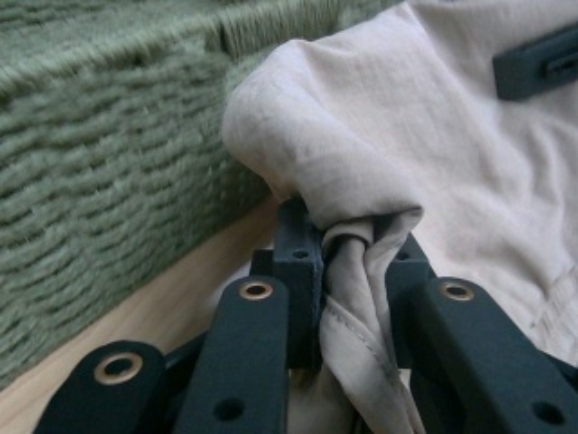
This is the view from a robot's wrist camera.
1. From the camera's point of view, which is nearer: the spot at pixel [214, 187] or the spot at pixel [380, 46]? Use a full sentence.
Looking at the spot at pixel [214, 187] and the spot at pixel [380, 46], the camera sits closer to the spot at pixel [380, 46].
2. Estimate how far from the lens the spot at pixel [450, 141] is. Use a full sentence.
The camera sees the spot at pixel [450, 141] at a depth of 7.1 in.
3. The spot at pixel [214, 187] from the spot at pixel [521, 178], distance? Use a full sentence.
The distance from the spot at pixel [214, 187] to the spot at pixel [521, 178] is 6.2 in.
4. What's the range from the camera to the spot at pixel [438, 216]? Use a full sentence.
The distance between the lens and the spot at pixel [438, 216] is 6.9 in.
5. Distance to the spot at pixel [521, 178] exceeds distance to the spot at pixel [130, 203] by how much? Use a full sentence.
Behind the spot at pixel [130, 203], at a greater camera distance, sits the spot at pixel [521, 178], by 1.5 in.
